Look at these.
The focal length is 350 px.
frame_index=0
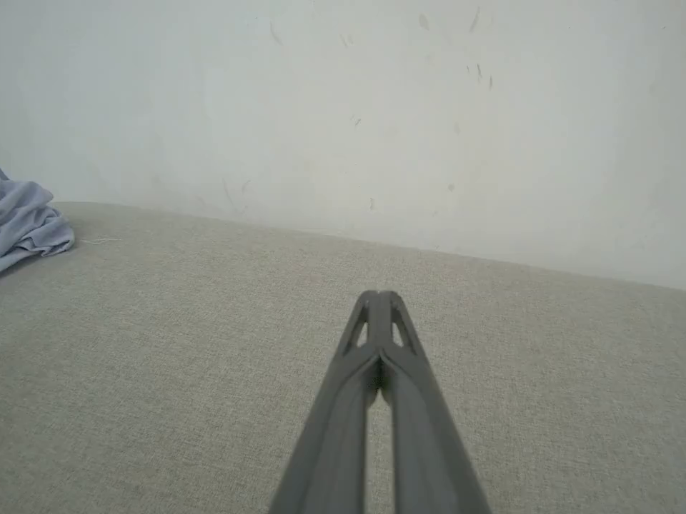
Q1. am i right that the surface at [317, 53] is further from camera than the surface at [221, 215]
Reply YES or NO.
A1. NO

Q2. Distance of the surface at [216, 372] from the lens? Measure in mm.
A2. 276

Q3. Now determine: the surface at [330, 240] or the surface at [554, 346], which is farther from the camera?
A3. surface at [330, 240]

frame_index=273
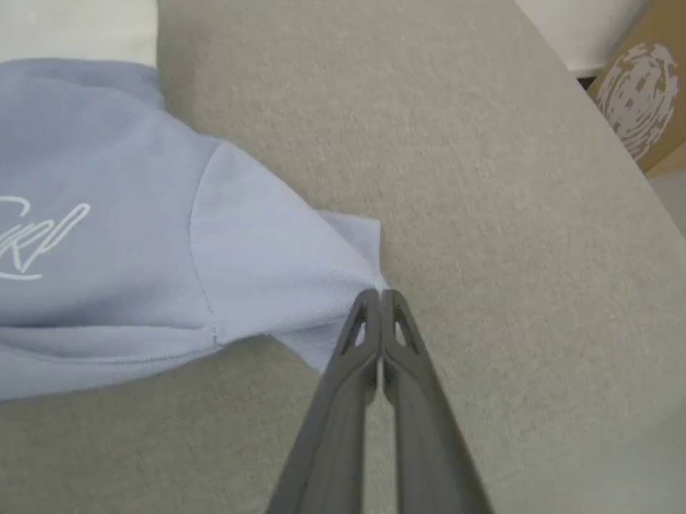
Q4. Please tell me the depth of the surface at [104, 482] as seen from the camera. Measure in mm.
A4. 172

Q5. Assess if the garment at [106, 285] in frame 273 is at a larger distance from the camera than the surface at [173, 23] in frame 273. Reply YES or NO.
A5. NO

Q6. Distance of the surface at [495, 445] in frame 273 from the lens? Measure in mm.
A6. 182

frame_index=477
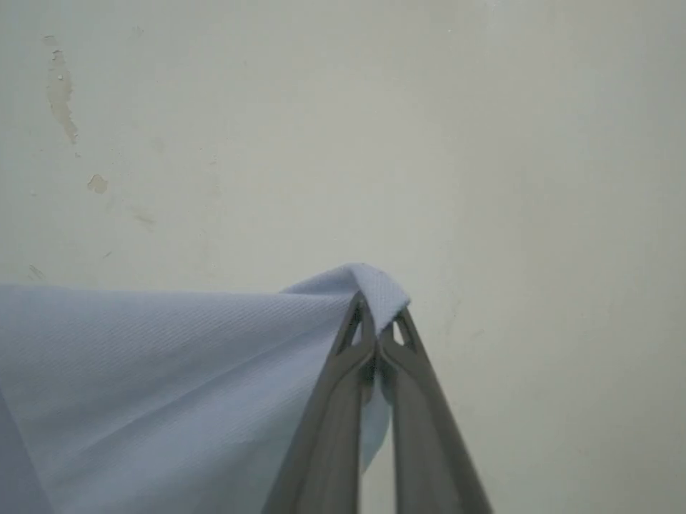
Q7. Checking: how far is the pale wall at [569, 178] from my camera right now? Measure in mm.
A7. 380

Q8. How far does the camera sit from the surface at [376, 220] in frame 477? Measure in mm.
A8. 392

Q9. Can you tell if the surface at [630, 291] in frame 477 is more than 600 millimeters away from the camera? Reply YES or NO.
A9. NO

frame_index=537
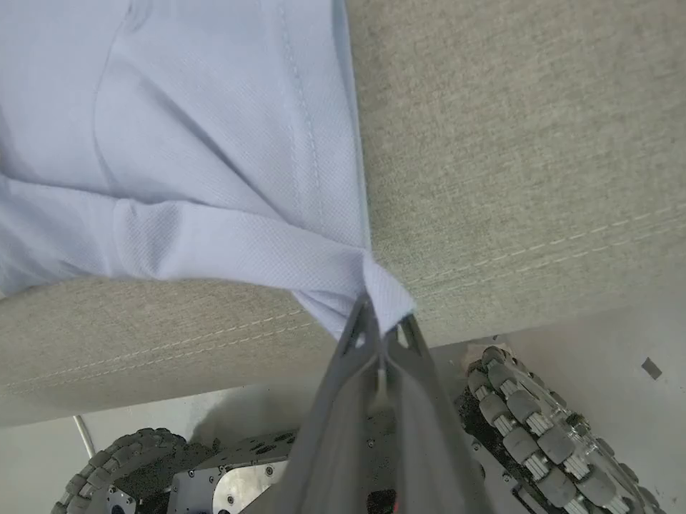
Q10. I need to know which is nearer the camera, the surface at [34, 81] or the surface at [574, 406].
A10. surface at [34, 81]

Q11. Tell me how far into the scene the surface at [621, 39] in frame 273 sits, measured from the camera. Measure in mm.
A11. 734

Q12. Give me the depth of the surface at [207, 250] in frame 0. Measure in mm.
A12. 428

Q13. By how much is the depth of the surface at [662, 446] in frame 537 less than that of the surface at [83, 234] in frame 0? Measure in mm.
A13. 151

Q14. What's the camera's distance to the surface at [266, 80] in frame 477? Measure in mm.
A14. 361

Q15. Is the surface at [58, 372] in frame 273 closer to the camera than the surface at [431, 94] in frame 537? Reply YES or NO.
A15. NO

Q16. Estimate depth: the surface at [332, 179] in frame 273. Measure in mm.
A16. 239

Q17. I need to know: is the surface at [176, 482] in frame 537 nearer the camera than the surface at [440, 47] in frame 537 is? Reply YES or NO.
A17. NO

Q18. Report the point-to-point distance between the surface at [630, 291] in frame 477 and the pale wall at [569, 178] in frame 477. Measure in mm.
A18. 152

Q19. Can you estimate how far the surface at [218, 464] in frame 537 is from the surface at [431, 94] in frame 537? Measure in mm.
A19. 403

